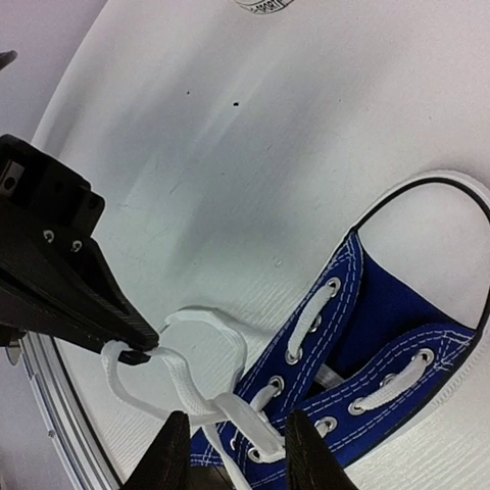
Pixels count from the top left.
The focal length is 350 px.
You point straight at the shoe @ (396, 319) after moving 2.4 inches right and 0.2 inches up.
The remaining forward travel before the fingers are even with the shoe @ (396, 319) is 1.6 inches.
